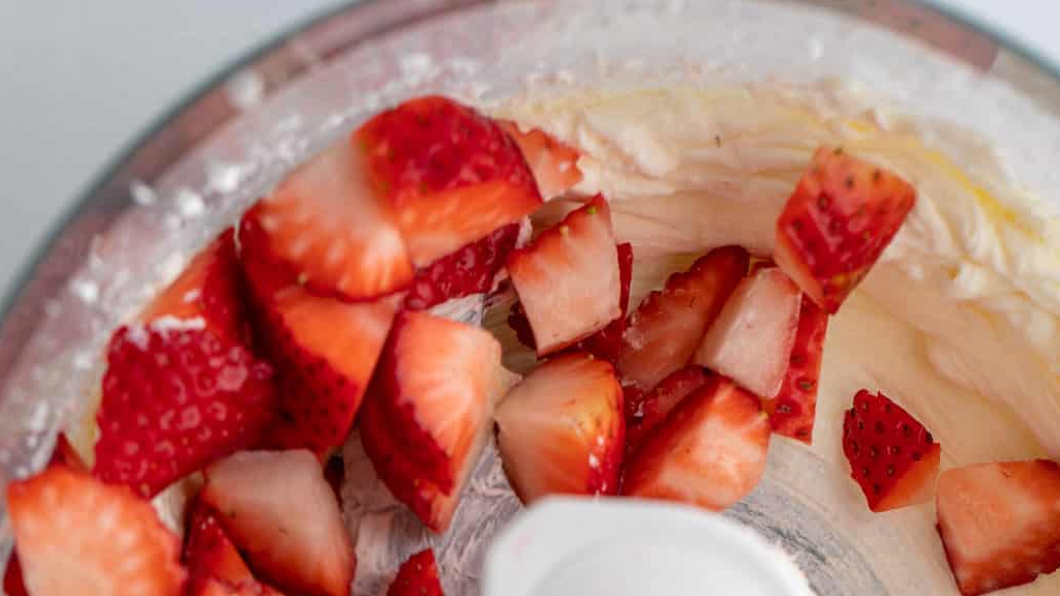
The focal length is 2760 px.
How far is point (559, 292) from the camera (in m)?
0.396
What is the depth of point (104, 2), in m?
0.427
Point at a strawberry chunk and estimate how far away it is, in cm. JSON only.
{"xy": [183, 381], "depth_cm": 37.7}
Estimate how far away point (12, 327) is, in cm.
36.5
